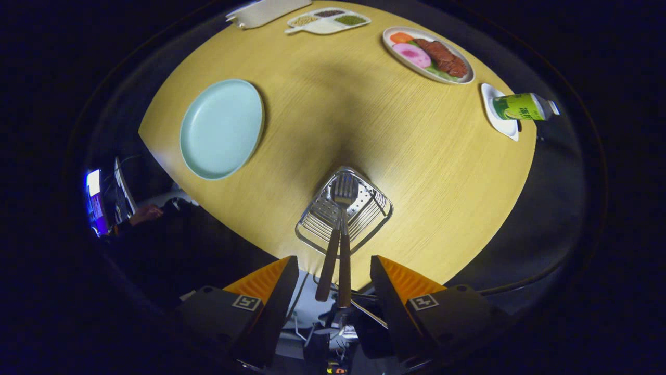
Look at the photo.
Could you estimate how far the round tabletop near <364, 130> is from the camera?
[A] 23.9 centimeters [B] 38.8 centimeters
A
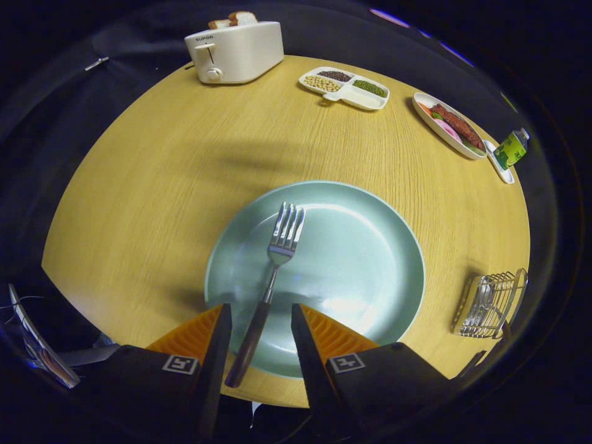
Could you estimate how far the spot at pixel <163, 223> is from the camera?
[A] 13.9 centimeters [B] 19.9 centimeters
B
